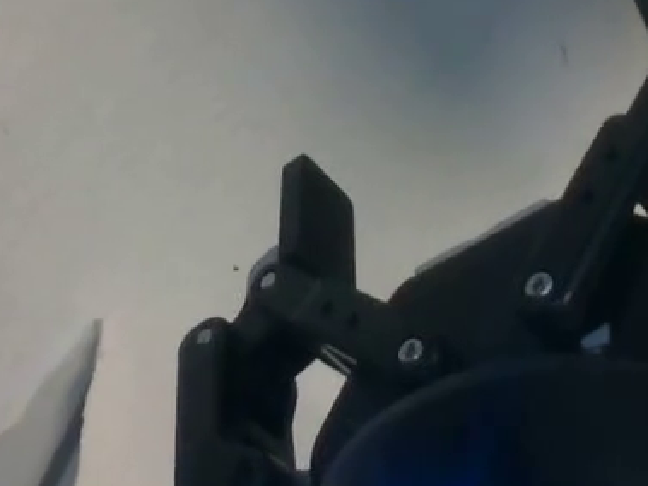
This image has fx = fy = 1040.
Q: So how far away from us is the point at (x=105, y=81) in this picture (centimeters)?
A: 46.4 cm.
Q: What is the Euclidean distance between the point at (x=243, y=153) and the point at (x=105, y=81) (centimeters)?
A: 7.2 cm.
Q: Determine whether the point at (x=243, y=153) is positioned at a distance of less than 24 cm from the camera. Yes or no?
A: No.
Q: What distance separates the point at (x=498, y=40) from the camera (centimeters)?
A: 50.5 cm.
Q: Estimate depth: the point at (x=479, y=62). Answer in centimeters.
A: 50.7 cm.
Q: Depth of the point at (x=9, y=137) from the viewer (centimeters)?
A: 46.2 cm.
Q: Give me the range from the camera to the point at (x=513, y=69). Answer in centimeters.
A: 51.3 cm.
